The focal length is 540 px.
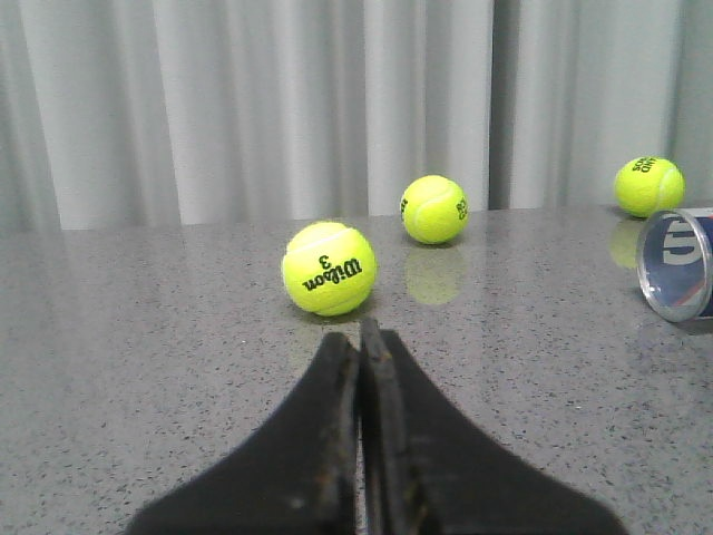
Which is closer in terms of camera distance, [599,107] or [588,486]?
[588,486]

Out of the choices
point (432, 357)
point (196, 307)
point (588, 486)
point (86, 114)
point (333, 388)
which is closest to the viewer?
point (333, 388)

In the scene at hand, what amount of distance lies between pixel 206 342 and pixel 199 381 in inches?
1.97

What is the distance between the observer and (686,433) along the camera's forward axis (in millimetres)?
257

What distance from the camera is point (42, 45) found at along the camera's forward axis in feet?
1.94

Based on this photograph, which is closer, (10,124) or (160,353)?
(160,353)

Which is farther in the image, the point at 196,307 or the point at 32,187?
the point at 32,187

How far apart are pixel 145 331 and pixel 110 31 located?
0.40m

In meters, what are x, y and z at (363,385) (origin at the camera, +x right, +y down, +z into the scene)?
(0.001, 0.028, 0.108)

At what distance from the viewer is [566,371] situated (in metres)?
0.31

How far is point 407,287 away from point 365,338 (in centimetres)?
33.3

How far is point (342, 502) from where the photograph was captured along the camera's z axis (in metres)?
0.06

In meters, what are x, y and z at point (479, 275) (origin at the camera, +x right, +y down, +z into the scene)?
(0.103, 0.028, 0.460)

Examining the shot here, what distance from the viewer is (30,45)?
58.8cm

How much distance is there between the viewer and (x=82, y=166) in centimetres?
64.1

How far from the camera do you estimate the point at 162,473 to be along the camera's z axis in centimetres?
24.9

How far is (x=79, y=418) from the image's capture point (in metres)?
0.29

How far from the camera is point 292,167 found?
2.138 feet

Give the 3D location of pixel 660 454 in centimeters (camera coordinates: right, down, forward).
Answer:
(13.5, 9.4, 24.5)

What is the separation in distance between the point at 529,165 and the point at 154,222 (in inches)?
18.47

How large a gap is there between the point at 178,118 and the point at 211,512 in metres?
0.63

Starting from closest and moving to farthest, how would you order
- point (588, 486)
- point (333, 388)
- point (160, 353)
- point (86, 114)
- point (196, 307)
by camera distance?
point (333, 388)
point (588, 486)
point (160, 353)
point (196, 307)
point (86, 114)

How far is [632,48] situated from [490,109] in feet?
0.56
